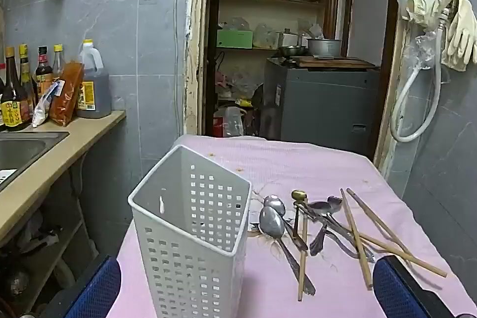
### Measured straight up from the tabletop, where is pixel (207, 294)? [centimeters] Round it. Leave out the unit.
9

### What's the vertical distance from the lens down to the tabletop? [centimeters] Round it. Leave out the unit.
28

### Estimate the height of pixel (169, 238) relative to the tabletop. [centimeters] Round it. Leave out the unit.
14

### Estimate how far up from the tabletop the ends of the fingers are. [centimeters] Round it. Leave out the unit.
19

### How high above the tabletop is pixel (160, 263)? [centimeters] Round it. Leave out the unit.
12

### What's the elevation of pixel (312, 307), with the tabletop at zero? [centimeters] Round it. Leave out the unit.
0

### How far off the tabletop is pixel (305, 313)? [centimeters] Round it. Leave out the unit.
0

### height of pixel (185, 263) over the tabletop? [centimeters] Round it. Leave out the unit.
12

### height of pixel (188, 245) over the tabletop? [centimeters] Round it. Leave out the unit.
14

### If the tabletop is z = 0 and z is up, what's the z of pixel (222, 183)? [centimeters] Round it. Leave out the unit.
13

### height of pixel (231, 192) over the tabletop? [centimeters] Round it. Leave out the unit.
12

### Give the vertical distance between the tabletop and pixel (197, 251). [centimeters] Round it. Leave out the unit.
14

